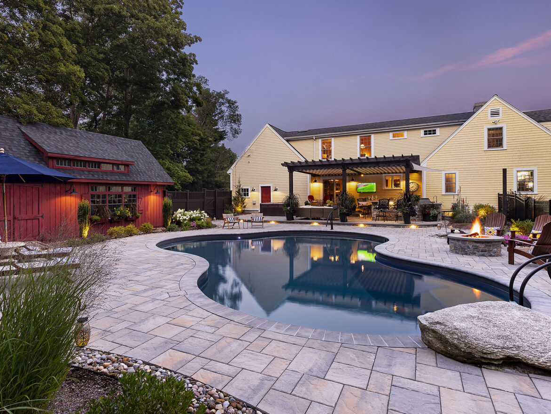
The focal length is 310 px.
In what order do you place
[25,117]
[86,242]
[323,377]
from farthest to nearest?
[25,117] → [86,242] → [323,377]

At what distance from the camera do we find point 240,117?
34040 millimetres

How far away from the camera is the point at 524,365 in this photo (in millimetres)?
2942

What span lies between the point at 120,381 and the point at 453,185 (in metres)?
20.0

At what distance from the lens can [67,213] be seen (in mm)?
10037

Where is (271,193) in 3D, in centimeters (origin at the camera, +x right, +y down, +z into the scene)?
(-39, -97, 2158)

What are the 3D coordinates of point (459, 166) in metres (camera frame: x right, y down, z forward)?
(10.07, -2.22, 18.21)

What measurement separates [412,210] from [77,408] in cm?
1502

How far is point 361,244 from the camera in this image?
11.4m

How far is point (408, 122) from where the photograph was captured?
21.1 m

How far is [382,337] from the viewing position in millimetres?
3532

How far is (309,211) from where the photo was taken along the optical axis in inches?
666

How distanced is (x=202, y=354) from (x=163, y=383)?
109 centimetres

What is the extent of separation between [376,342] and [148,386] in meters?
2.47

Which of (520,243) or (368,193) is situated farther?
(368,193)

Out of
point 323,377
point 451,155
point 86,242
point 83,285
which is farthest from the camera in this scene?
point 451,155

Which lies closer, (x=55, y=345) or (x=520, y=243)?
(x=55, y=345)

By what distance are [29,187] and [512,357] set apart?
11727mm

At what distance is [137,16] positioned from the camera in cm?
1777

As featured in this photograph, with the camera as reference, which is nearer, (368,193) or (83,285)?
(83,285)

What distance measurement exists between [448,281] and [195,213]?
10.7m

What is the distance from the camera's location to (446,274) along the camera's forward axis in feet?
22.8

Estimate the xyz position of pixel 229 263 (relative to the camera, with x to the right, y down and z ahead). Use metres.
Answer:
(-1.31, 1.56, 8.41)
